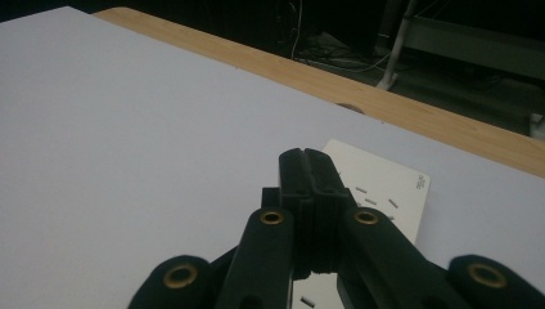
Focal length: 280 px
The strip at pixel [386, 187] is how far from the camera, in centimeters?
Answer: 20 centimeters
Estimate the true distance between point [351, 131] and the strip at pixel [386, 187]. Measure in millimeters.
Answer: 94 millimeters
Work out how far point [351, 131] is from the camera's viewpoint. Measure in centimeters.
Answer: 28 centimeters
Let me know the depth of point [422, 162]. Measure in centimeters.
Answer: 26 centimeters
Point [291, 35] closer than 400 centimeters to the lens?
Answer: yes
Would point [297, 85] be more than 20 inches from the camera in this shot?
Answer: no
